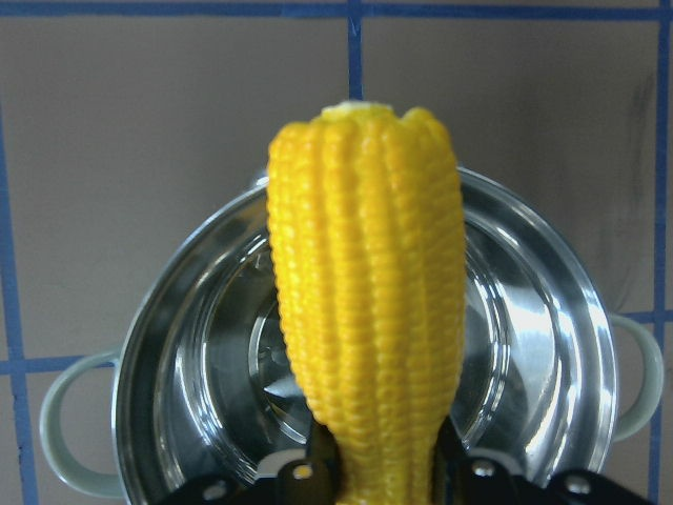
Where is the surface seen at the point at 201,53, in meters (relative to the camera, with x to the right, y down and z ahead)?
(-0.095, -0.135, 0.330)

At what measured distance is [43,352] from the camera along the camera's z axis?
13.14 inches

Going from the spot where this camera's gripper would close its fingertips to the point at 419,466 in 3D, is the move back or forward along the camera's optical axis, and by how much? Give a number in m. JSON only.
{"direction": "back", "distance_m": 0.031}

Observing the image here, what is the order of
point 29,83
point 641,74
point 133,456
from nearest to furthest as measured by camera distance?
point 133,456 → point 29,83 → point 641,74

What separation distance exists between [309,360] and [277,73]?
0.264 metres

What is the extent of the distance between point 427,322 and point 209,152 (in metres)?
0.258

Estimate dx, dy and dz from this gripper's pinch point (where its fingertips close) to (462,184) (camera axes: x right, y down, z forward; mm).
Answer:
(45, -90, 69)

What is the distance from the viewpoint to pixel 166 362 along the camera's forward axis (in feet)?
0.750

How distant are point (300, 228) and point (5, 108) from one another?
30.5cm

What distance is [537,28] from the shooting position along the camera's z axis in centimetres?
35.7

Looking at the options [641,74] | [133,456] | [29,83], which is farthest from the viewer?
[641,74]

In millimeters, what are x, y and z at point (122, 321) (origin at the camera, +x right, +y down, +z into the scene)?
(-152, 49, 339)

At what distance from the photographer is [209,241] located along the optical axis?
8.57 inches

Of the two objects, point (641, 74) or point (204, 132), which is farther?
point (641, 74)

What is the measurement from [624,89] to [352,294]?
358mm

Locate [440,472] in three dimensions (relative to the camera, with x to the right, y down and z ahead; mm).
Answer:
(26, 58, 127)

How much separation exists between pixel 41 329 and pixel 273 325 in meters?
0.168

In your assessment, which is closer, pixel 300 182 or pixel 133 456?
pixel 300 182

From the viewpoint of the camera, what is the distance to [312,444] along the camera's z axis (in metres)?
0.129

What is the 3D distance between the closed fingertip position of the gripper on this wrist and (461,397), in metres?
0.167

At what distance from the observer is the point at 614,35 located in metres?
0.365

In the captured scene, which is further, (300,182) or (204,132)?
(204,132)

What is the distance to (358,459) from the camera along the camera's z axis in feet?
0.421

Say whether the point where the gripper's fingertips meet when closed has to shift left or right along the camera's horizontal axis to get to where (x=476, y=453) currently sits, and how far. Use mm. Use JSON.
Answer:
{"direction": "right", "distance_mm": 22}

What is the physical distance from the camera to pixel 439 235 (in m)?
0.118

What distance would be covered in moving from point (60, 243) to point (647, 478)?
0.490 metres

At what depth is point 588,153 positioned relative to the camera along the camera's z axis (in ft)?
1.215
